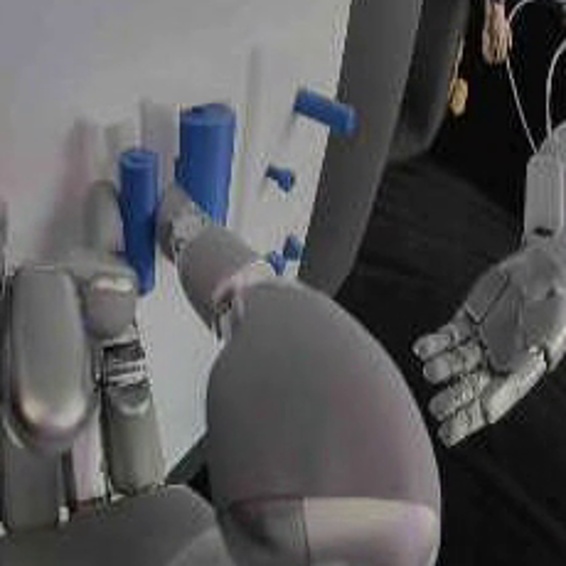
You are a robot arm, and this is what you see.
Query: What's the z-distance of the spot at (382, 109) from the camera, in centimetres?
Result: 54.6 centimetres.
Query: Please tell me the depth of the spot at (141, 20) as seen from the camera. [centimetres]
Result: 11.0 centimetres.
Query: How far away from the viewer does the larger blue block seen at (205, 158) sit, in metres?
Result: 0.134 metres.
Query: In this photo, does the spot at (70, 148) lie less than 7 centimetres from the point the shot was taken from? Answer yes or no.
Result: No.
